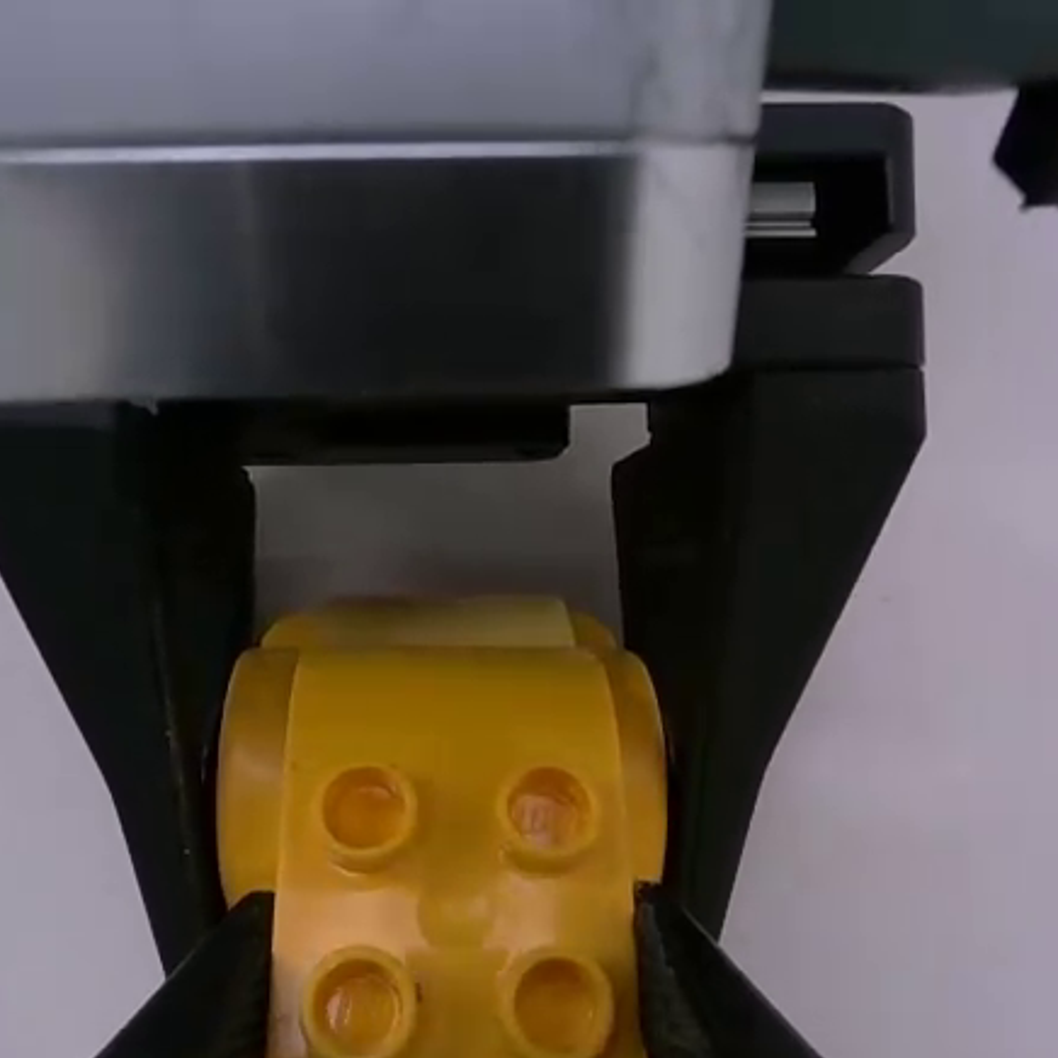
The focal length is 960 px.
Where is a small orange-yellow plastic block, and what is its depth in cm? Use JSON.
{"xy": [447, 811], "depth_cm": 8.7}
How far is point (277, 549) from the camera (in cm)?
16.1
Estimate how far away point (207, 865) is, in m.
0.109
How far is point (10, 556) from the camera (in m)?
0.094
